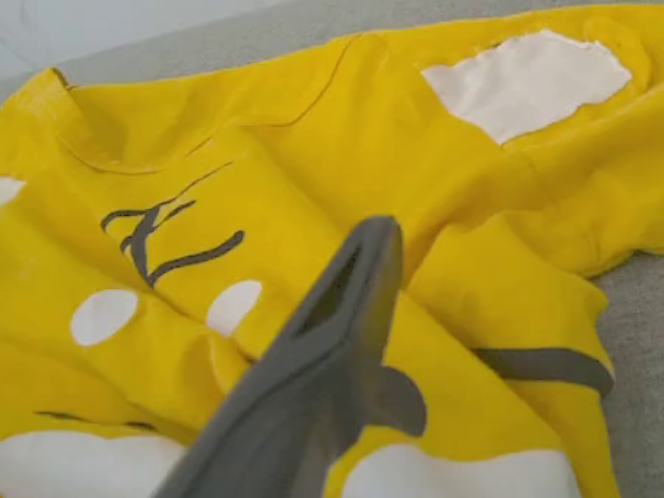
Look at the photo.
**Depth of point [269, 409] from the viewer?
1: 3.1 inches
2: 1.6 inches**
1

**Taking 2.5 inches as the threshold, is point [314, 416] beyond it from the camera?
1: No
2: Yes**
2

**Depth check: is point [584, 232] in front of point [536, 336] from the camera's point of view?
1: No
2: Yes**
1

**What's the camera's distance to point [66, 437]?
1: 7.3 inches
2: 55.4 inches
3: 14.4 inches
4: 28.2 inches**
1

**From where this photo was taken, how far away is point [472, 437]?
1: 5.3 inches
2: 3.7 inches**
1

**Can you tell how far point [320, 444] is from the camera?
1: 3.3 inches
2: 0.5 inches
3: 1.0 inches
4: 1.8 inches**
1

